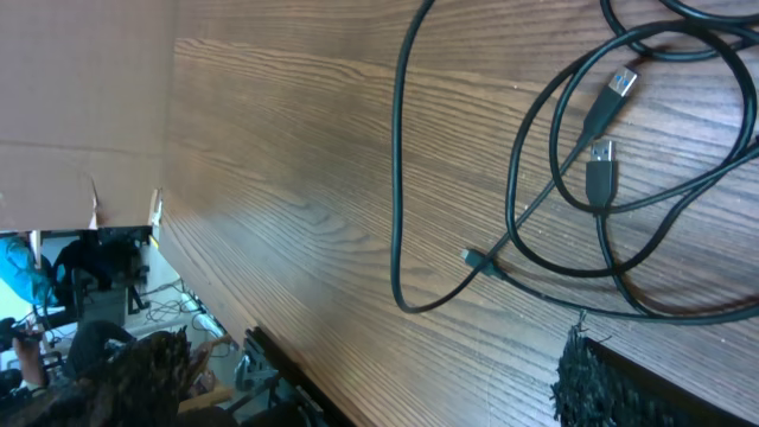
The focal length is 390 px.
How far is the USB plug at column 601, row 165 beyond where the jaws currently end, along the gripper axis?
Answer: approximately 157 millimeters
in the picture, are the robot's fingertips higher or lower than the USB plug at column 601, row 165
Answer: lower
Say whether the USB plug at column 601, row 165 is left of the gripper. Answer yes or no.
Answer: no
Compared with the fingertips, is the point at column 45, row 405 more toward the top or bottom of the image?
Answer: bottom
